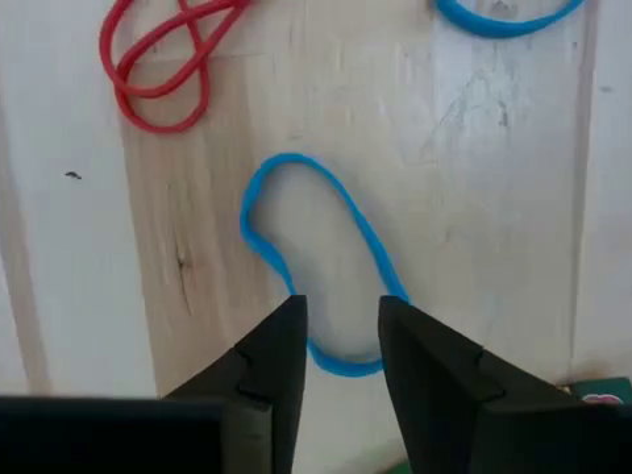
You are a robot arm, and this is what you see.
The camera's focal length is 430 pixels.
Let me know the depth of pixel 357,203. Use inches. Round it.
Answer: ~5 in
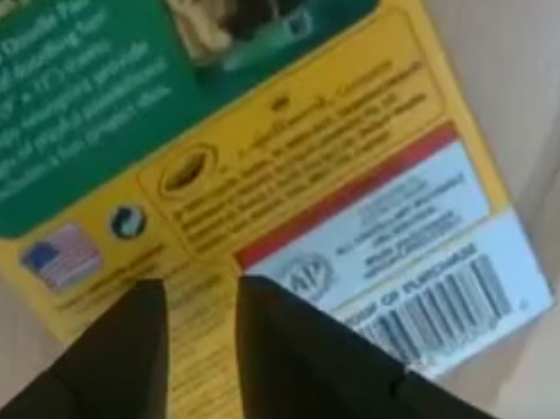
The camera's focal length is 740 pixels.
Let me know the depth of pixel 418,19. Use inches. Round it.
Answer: ~4 in
